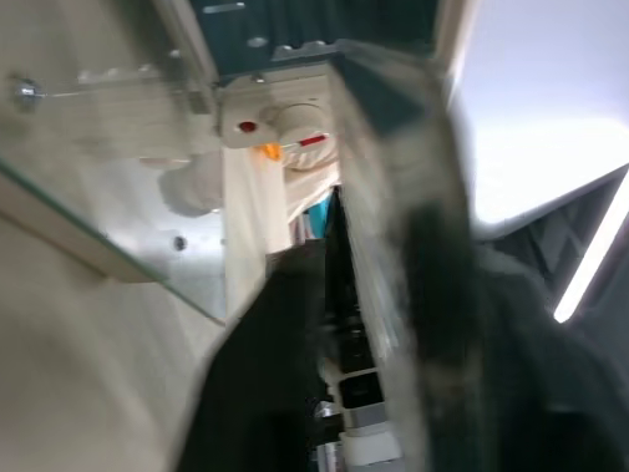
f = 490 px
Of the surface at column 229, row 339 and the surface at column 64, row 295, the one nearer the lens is the surface at column 229, row 339.
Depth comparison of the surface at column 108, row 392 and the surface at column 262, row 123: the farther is the surface at column 262, row 123.
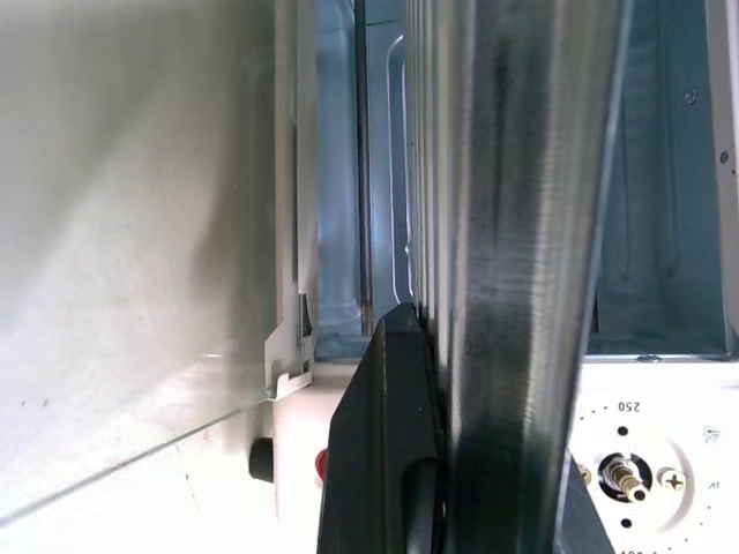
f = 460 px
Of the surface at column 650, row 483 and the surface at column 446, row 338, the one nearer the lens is the surface at column 446, row 338.
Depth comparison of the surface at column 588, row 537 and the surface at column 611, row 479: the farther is the surface at column 611, row 479.
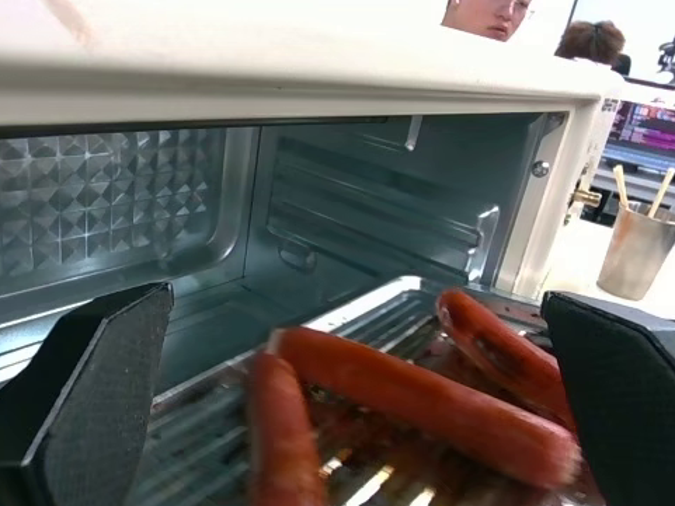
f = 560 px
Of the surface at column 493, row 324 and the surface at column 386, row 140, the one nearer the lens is the surface at column 493, row 324.
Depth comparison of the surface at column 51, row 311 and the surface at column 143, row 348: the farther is the surface at column 51, row 311.
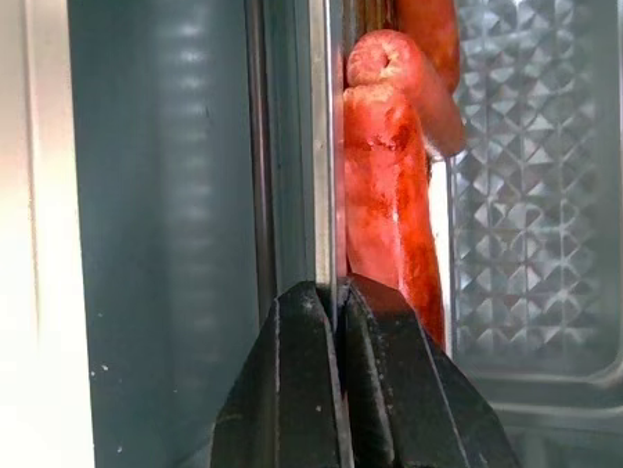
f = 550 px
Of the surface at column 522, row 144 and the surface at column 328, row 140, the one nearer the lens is the surface at column 328, row 140.
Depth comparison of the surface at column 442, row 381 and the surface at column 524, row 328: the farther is the surface at column 524, row 328.
